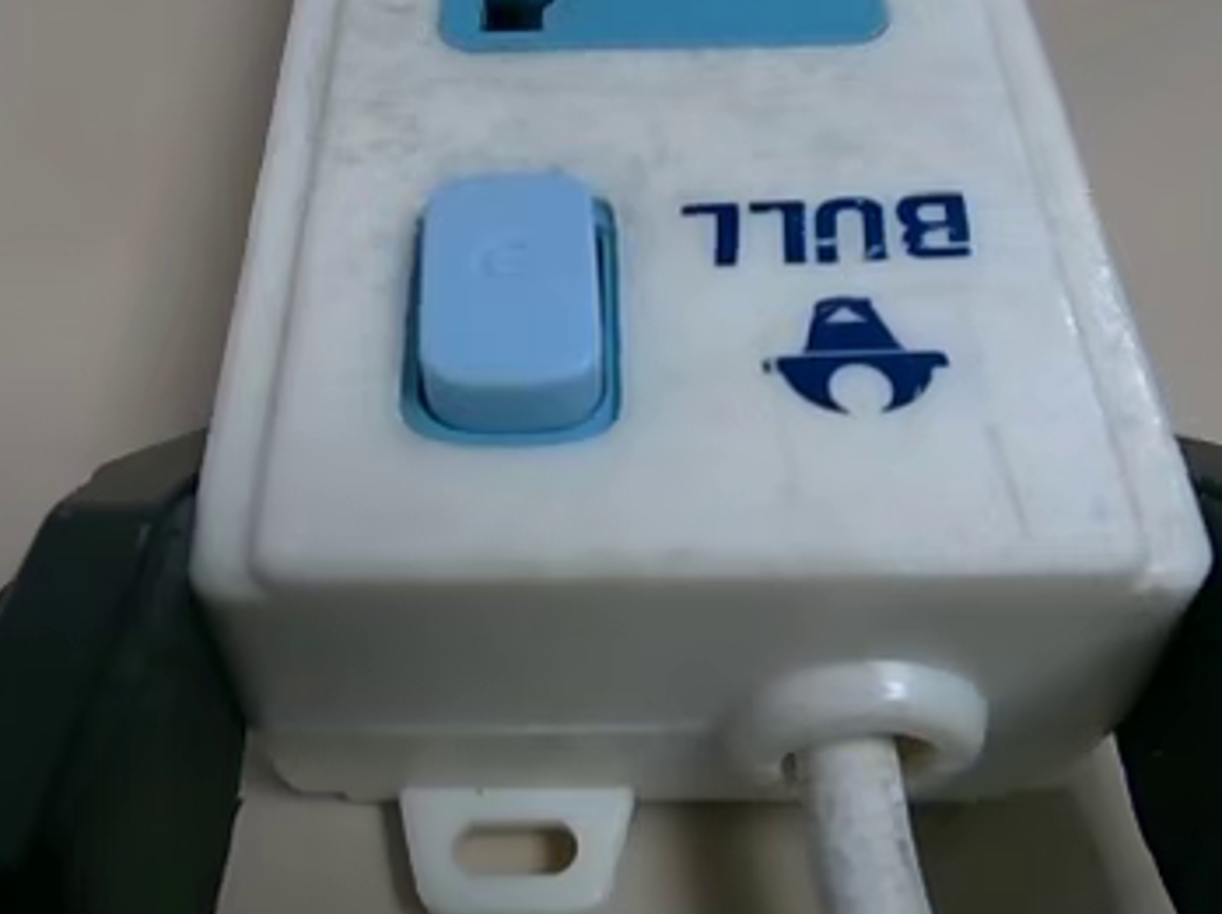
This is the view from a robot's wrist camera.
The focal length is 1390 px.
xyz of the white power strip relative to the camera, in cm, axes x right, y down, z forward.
(0.9, 0.5, 7.7)
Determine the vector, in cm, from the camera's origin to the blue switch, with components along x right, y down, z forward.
(-0.1, -0.4, 8.1)
